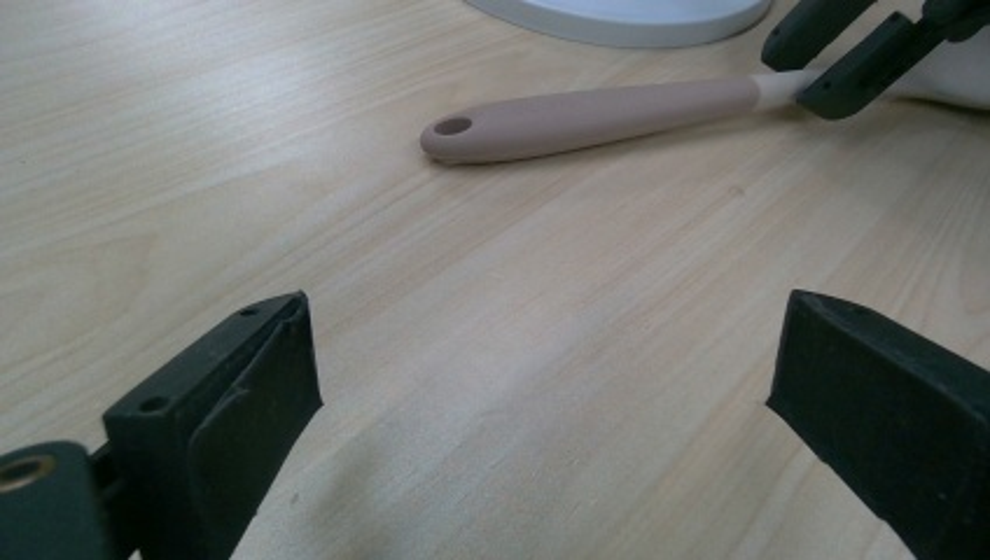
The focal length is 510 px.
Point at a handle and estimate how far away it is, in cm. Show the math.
Location: (596, 115)
Endpoints: (588, 91), (595, 142)
Apparent size = sqrt((595 - 588)**2 + (142 - 91)**2) = 51 px
Actual size ~ 1.9 cm
Depth = focal length * actual size / apparent size = 510 * 1.9 / 51 = 19.0 cm
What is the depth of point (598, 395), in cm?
13.5
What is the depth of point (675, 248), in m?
0.167
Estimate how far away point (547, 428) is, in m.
0.129
